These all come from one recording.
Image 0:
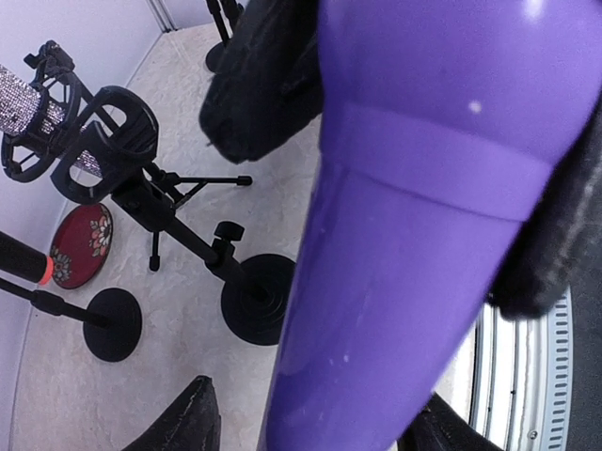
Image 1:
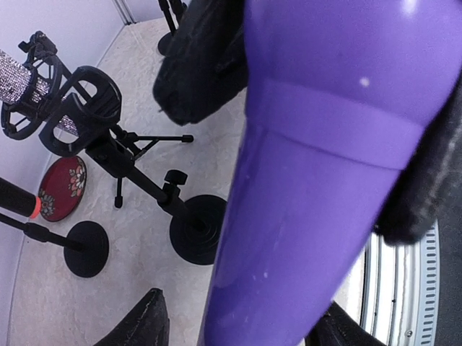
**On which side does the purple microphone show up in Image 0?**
right

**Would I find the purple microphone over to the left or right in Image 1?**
right

